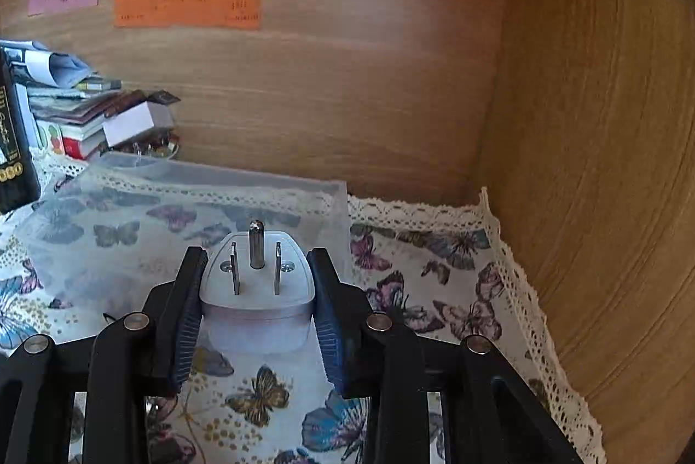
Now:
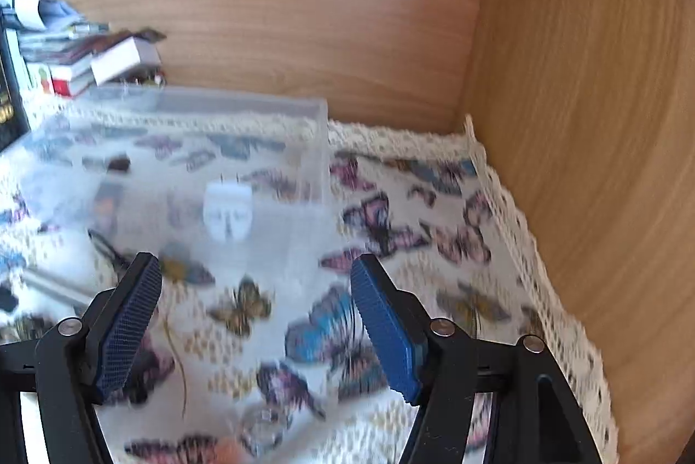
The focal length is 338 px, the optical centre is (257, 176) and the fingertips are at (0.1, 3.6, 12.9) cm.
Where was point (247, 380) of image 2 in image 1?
out of view
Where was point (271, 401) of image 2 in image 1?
out of view
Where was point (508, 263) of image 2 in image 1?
[518, 337]
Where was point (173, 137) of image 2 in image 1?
[186, 208]
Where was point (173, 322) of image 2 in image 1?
[192, 411]
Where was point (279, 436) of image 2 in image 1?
out of view
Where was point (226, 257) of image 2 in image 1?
[244, 347]
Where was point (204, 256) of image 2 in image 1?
[222, 345]
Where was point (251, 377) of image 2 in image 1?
[270, 463]
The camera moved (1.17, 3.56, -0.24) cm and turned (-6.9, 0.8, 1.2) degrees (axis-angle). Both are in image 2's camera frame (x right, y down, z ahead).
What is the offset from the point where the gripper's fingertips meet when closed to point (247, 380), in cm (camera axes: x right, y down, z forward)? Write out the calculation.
Same point in image 1: out of view, so can't triangulate
Estimated depth ≈ 16.2 cm
Right of the camera ≈ -0.5 cm
Down from the camera ≈ 11.2 cm
From the fingertips = (right, down, depth) - fingertips = (-0.5, 11.2, 16.2) - (0.1, 3.6, 12.9) = (-0.6, 7.6, 3.3) cm
Between the fingers? no
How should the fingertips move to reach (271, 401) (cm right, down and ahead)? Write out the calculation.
Same point in image 1: out of view, so can't triangulate
Estimated depth ≈ 15.1 cm
Right of the camera ≈ 0.7 cm
Down from the camera ≈ 12.0 cm
From the fingertips = (right, down, depth) - fingertips = (0.7, 12.0, 15.1) - (0.1, 3.6, 12.9) = (0.6, 8.4, 2.2) cm
Between the fingers? no
